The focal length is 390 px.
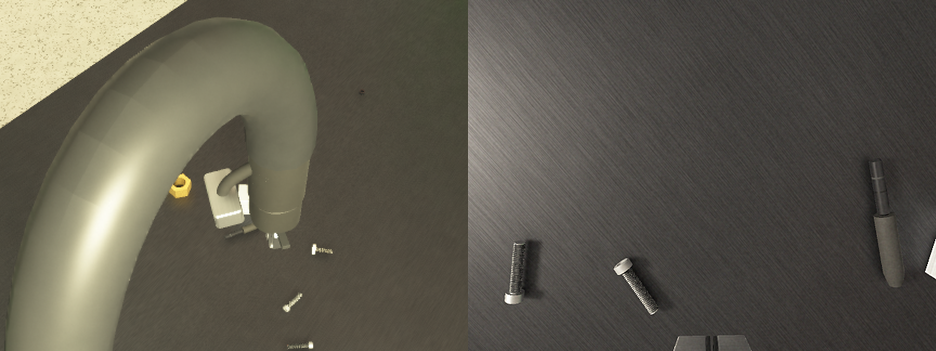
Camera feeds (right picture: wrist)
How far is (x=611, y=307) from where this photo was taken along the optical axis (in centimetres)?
21.5

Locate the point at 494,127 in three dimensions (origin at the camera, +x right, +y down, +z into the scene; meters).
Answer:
(-0.106, -0.025, 0.201)

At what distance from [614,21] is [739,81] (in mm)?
69

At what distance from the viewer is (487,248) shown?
209 millimetres

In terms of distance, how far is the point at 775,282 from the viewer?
0.216m

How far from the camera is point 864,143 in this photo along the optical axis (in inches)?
8.14

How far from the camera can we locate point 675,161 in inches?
8.09

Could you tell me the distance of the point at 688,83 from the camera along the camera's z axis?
201mm

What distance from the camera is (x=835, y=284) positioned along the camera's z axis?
217 millimetres

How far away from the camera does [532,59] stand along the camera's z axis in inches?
7.76

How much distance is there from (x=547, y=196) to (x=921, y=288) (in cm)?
21.0

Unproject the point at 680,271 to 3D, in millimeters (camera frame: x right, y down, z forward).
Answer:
(-11, 52, 213)

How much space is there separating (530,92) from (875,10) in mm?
180

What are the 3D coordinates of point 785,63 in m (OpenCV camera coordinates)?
(0.042, -0.057, 0.200)

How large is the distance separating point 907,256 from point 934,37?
0.117 meters

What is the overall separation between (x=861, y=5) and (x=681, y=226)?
0.477 ft

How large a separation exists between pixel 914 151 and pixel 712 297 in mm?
134

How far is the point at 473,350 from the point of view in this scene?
21.7cm
